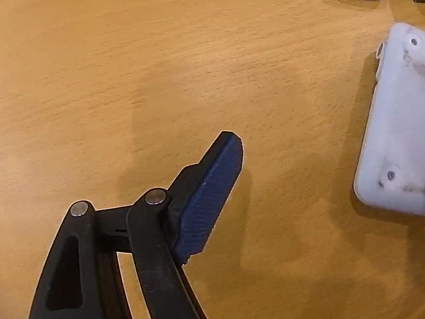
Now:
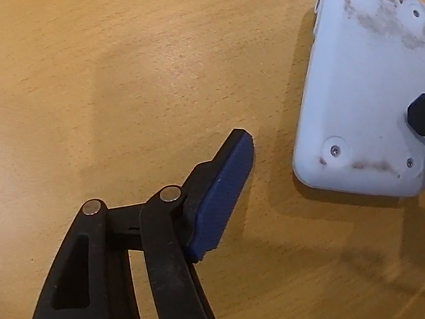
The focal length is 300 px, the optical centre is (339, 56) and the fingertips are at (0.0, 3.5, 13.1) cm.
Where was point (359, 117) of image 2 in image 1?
[413, 147]
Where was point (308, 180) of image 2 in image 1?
[366, 199]
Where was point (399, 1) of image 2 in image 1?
out of view
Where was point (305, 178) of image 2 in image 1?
[364, 197]
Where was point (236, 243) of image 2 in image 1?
[294, 249]
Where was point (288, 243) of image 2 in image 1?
[341, 252]
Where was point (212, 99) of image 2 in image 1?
[286, 126]
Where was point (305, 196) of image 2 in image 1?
[359, 212]
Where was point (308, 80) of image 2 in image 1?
[371, 115]
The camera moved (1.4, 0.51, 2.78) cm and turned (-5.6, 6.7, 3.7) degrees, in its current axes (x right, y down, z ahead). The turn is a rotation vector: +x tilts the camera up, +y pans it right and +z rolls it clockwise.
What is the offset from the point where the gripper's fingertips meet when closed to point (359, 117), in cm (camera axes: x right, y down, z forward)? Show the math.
Match in image 1: (413, 147)
Lens distortion: too large to triangulate
Depth ≈ 12.5 cm
Right of the camera = (x - centre x) · depth / focal length = (359 - 339) · 12.5 / 300 = 0.8 cm
Down from the camera = (y - centre y) · depth / focal length = (117 - 56) · 12.5 / 300 = 2.5 cm
Offset = (right, down, depth) - fingertips = (0.8, 2.5, 12.5) - (0.0, 3.5, 13.1) = (0.8, -1.0, -0.6) cm
Would the fingertips close on that exact spot? maybe
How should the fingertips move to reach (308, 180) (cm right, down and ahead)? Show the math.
Match in image 1: (366, 199)
Lens distortion: too large to triangulate
Depth ≈ 11.3 cm
Right of the camera ≈ -1.2 cm
Down from the camera ≈ 5.0 cm
Offset = (right, down, depth) - fingertips = (-1.2, 5.0, 11.3) - (0.0, 3.5, 13.1) = (-1.2, 1.5, -1.8) cm
Would the fingertips close on that exact spot? maybe
